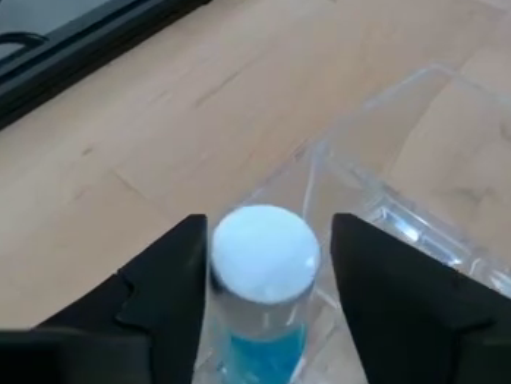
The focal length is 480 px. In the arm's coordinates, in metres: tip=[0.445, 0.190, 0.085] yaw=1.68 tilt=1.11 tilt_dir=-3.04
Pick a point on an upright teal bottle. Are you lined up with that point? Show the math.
Upright teal bottle: pixel (262, 251)
Going straight down, the gripper lands at: (267, 229)
Offset right in the picture ≈ -0.002 m
Offset up in the picture ≈ -0.013 m
Picture right, in the arm's axes = (cos(yaw), sin(yaw)) = (cos(1.68), sin(1.68)) = (-0.109, 0.994)
Picture up, in the arm's axes = (-sin(yaw), cos(yaw)) = (-0.994, -0.109)
Move = offset right × picture right + offset up × picture up = -0.002 × (-0.109, 0.994) + (-0.013) × (-0.994, -0.109) = (0.013, -0.001) m
Goal = tip + move = (0.445, 0.190) + (0.013, -0.001) = (0.458, 0.189) m
Distance to move = √(0.013² + (-0.001)²) = 0.013 m
Lined up (within 0.02 m)? 0.013 < 0.02, so yes
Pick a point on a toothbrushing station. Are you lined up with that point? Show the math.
Toothbrushing station: pixel (467, 195)
Going straight down, the gripper lands at: (267, 229)
Offset right in the picture ≈ 0.106 m
Offset up in the picture ≈ 0.073 m
Picture right, in the arm's axes = (cos(yaw), sin(yaw)) = (cos(1.68), sin(1.68)) = (-0.109, 0.994)
Picture up, in the arm's axes = (-sin(yaw), cos(yaw)) = (-0.994, -0.109)
Move = offset right × picture right + offset up × picture up = 0.106 × (-0.109, 0.994) + 0.073 × (-0.994, -0.109) = (-0.084, 0.097) m
Goal = tip + move = (0.445, 0.190) + (-0.084, 0.097) = (0.361, 0.287) m
Distance to move = √((-0.084)² + 0.097²) = 0.128 m
Lined up (within 0.02 m)? 0.128 ≥ 0.02, so no
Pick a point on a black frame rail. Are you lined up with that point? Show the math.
Black frame rail: pixel (43, 94)
Going straight down, the gripper lands at: (267, 229)
Offset right in the picture ≈ -0.106 m
Offset up in the picture ≈ 0.134 m
Picture right, in the arm's axes = (cos(yaw), sin(yaw)) = (cos(1.68), sin(1.68)) = (-0.109, 0.994)
Picture up, in the arm's axes = (-sin(yaw), cos(yaw)) = (-0.994, -0.109)
Move = offset right × picture right + offset up × picture up = -0.106 × (-0.109, 0.994) + 0.134 × (-0.994, -0.109) = (-0.122, -0.120) m
Goal = tip + move = (0.445, 0.190) + (-0.122, -0.120) = (0.323, 0.070) m
Distance to move = √((-0.122)² + (-0.120)²) = 0.171 m
Lined up (within 0.02 m)? 0.171 ≥ 0.02, so no
